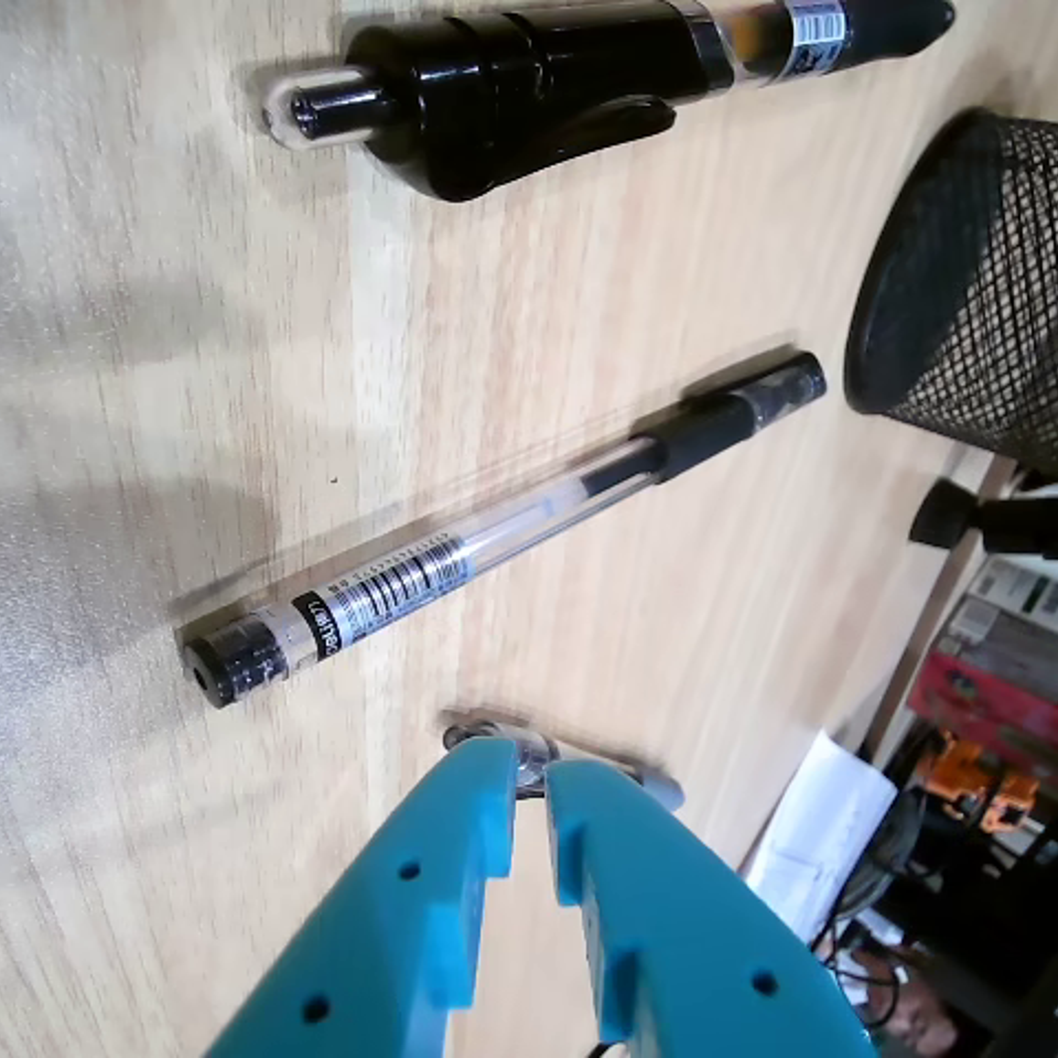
What does the barcode label at <393, 585> measure across? 1.2cm
